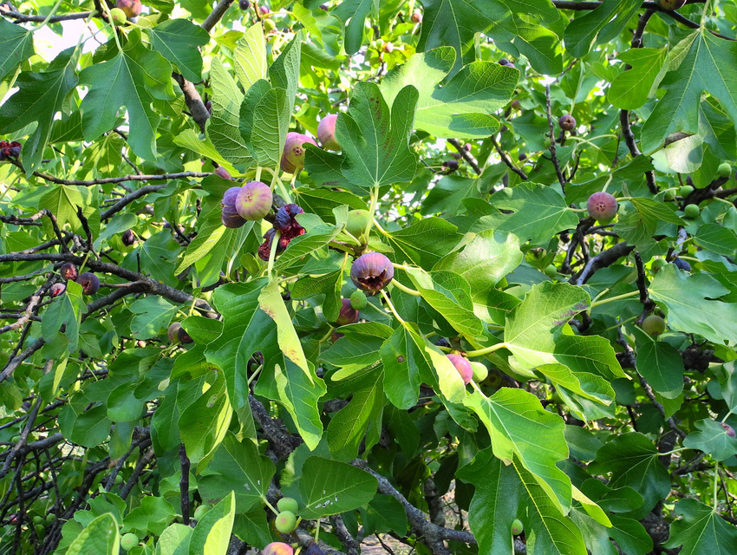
1. I'm curious how wide the pink-blushed fig at x=372, y=272 is.
Somewhere near 4.3 centimetres.
2. What is the depth value of the pink-blushed fig at x=372, y=272?
Approximately 68.9 centimetres.
